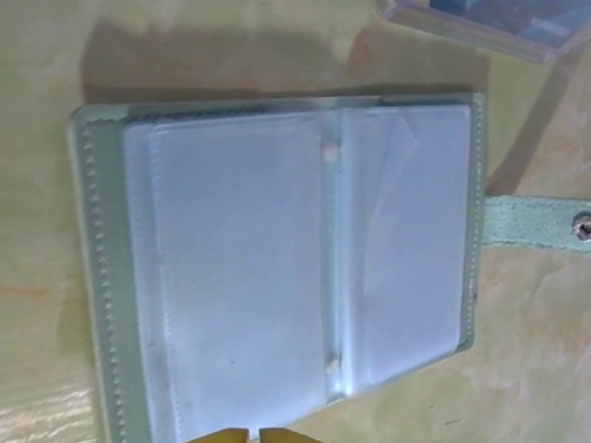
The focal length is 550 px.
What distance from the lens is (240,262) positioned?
14.9 cm

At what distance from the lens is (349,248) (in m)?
0.175

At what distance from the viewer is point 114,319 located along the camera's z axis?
0.442ft

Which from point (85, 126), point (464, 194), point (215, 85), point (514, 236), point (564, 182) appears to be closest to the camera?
point (85, 126)

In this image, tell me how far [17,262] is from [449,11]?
0.157 metres

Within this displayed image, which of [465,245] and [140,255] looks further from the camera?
[465,245]

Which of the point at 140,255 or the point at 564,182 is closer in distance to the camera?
the point at 140,255

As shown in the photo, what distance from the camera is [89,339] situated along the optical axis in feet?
0.440

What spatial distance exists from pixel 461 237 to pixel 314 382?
8.3 centimetres

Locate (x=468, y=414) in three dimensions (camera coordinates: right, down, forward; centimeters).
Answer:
(7.9, 8.9, 25.2)

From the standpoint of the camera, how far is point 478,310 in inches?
9.57

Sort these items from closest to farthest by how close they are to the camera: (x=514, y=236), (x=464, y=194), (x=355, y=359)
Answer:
(x=355, y=359) < (x=464, y=194) < (x=514, y=236)

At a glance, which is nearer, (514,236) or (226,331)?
(226,331)

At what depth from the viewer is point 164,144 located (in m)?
0.131

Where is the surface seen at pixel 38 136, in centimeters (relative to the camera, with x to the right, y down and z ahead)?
(-5.9, -2.0, 12.1)

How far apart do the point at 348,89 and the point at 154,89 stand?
0.220ft

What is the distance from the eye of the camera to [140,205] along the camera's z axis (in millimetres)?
129

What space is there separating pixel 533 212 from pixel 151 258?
0.161 m

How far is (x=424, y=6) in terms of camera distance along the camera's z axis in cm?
18.6

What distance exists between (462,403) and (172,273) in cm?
16.9

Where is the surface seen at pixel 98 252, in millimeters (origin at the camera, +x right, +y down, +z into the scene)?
(-49, 8, 131)

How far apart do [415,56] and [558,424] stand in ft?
0.768

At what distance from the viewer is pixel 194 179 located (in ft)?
0.450
